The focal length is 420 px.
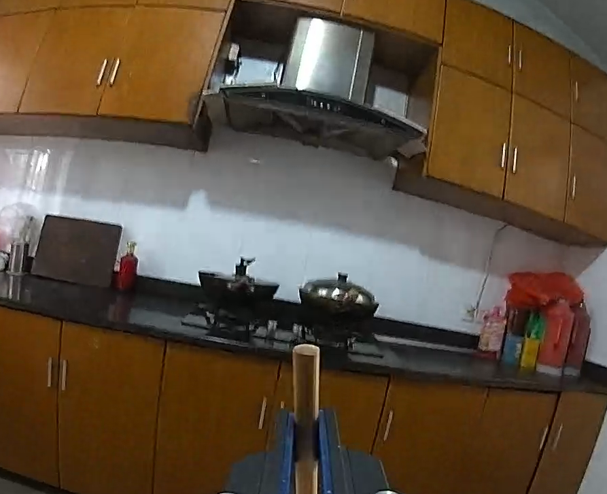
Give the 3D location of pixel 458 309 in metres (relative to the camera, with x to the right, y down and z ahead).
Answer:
(0.788, 0.299, 2.015)

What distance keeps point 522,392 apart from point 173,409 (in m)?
1.33

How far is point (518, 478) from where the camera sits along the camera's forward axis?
142.6cm

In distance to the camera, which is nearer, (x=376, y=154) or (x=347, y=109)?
(x=347, y=109)

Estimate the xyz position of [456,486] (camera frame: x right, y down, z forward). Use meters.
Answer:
(0.620, 0.932, 1.394)

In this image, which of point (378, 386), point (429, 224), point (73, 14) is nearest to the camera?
point (378, 386)

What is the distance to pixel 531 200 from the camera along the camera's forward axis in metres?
1.69

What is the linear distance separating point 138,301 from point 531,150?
1849mm

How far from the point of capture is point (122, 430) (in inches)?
49.46

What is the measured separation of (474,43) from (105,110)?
1618 mm

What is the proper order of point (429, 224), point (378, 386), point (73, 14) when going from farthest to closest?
1. point (429, 224)
2. point (73, 14)
3. point (378, 386)

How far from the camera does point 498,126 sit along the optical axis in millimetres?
1680

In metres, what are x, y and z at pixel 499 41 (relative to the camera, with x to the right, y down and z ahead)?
(0.930, -1.038, 1.706)

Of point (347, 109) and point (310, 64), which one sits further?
point (310, 64)

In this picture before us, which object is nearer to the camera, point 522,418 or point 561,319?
point 522,418

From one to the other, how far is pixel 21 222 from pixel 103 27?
98.9cm

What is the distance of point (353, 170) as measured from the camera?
6.528ft

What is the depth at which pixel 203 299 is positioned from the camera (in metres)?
1.84

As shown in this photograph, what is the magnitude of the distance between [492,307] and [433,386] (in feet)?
2.79

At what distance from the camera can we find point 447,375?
1.40 meters

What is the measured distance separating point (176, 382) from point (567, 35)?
262.2 cm

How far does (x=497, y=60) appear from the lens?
1.70 metres

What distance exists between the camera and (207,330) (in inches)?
54.34
